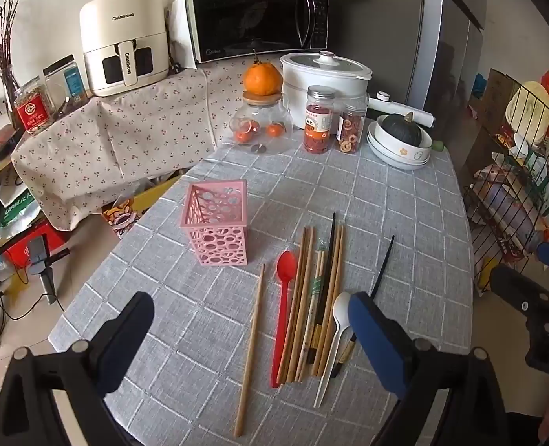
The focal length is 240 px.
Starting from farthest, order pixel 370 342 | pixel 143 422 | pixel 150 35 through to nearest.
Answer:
pixel 150 35, pixel 143 422, pixel 370 342

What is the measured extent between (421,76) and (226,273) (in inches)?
32.85

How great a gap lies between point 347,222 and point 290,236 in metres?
0.11

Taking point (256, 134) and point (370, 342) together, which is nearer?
point (370, 342)

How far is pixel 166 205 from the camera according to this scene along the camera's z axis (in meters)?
0.41

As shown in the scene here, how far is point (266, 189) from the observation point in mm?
447

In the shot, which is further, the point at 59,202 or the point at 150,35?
the point at 59,202

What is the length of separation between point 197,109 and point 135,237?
43.6 cm

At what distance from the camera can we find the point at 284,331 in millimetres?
282

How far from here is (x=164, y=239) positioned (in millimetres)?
364

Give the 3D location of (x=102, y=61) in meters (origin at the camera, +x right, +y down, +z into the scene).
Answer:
(-0.403, -0.404, 0.374)

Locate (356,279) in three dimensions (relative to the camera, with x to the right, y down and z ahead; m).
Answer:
(0.122, 0.082, 0.334)

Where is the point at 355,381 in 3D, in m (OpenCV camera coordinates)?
(0.106, 0.194, 0.240)

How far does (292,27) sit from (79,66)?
0.61m

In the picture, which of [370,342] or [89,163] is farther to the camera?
[89,163]

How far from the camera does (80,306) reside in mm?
271

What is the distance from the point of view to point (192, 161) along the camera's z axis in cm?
66.6

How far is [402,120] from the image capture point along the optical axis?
18.04 inches

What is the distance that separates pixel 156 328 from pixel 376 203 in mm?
429

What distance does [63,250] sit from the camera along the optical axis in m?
0.57

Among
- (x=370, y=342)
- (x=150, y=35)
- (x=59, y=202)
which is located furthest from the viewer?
(x=59, y=202)

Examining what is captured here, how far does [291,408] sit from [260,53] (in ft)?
2.68

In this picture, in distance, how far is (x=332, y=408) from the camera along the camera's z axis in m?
0.22
